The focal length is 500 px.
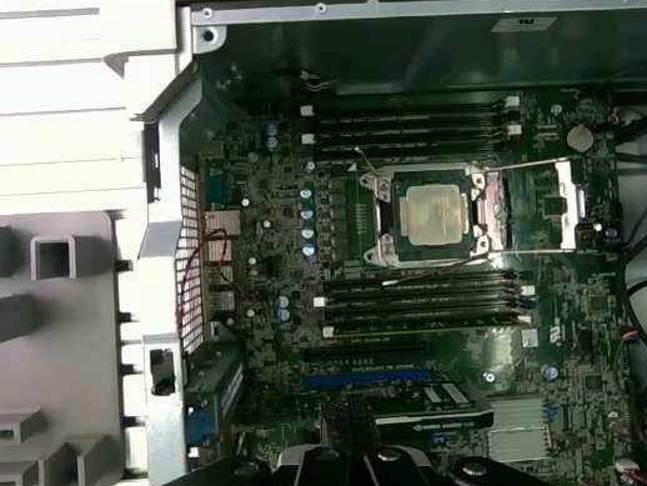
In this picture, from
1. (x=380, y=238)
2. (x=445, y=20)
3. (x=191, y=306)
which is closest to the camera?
(x=445, y=20)

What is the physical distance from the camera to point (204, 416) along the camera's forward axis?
0.248 metres

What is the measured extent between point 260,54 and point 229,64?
0.019 m

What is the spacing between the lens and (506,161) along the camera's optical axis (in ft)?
1.203

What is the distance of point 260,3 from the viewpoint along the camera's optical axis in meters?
0.212

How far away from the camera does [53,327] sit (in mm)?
372

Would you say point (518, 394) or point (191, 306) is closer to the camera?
point (191, 306)

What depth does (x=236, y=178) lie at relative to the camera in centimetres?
35.9

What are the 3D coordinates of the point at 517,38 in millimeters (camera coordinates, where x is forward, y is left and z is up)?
(273, -109, 115)

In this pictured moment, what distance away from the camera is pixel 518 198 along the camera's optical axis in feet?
1.205

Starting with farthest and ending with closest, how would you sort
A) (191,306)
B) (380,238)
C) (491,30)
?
(380,238) > (191,306) > (491,30)

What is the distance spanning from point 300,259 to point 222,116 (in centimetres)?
11.8

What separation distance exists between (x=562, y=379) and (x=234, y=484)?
33.4 centimetres

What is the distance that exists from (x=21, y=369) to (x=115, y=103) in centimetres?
21.5

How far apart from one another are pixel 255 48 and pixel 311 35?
1.26 inches

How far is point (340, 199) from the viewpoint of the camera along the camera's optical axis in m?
0.356

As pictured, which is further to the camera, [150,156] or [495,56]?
[495,56]

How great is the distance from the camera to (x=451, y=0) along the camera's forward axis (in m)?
0.215

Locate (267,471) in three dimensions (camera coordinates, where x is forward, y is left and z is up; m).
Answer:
(0.108, 0.012, -0.049)

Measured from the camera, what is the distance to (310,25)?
0.723 feet

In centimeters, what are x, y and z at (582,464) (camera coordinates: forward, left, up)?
(37.0, -19.1, -16.3)

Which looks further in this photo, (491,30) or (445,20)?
(491,30)

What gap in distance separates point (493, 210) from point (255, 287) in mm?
180
